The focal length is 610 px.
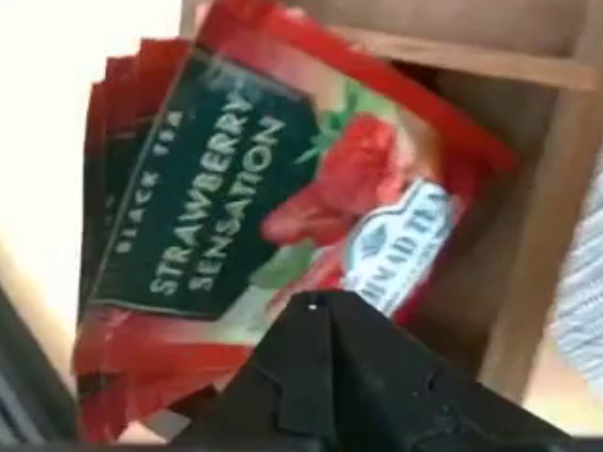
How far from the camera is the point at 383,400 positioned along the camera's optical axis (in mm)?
71

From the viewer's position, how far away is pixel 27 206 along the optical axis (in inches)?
7.96

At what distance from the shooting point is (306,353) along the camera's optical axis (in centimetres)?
8.1

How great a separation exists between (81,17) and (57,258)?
0.265 feet

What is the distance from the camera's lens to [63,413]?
0.684 ft

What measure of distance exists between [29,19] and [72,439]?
0.454 ft

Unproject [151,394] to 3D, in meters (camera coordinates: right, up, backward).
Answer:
(-0.024, -0.027, -0.096)

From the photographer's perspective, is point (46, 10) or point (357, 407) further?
point (46, 10)

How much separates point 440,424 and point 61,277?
171 mm

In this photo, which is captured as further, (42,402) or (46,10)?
(42,402)

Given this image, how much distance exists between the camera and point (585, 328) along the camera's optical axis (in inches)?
5.59

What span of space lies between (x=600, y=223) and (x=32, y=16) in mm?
165

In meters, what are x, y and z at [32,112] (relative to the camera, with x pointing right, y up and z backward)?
(-0.086, 0.037, -0.189)

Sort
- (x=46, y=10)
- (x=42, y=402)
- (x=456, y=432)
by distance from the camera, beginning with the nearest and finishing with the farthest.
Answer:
(x=456, y=432)
(x=46, y=10)
(x=42, y=402)

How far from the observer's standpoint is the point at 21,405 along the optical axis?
0.201m

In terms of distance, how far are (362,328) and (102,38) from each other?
0.126 metres

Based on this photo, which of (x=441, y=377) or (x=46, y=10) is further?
(x=46, y=10)

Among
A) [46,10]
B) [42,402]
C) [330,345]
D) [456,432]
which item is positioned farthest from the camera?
[42,402]

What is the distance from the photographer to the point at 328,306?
9.8cm

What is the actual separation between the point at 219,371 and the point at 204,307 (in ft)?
0.037

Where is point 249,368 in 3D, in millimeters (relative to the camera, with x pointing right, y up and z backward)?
(-7, -17, -76)

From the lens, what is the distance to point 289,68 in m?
0.092

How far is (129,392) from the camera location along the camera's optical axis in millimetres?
95
